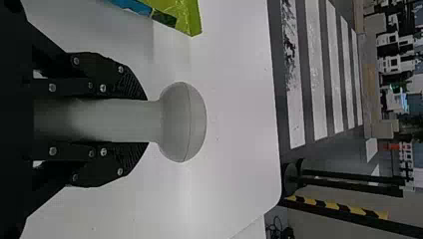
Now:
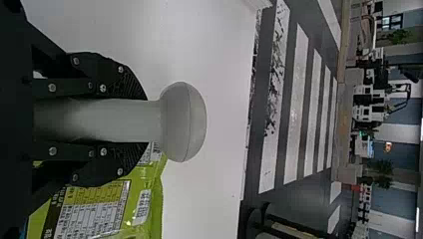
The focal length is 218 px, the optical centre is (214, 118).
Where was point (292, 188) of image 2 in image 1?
[325, 145]
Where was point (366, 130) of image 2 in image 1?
[397, 83]
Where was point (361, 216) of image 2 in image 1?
[404, 176]
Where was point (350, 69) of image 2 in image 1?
[369, 16]
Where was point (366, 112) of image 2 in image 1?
[394, 62]
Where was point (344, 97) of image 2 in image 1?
[366, 48]
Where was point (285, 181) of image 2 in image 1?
[316, 137]
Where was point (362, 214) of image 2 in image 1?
[405, 174]
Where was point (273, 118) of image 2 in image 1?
[293, 71]
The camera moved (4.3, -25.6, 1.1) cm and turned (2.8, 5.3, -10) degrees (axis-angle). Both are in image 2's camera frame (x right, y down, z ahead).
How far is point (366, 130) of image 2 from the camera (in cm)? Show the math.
Match in image 1: (397, 83)
Lens distortion: small
Without the rotation = (397, 83) rotated by (-2.8, -5.3, 10) degrees = (367, 124)
Shift in y = 124 - 130 = -6 px, too small to triangulate
Depth ≈ 804.7 cm
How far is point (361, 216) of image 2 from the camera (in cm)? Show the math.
Match in image 1: (404, 176)
Lens distortion: small
Without the rotation = (404, 176) rotated by (-2.8, -5.3, 10) degrees = (361, 212)
Shift in y = 212 - 216 = -4 px, too small to triangulate
Depth ≈ 1138.2 cm
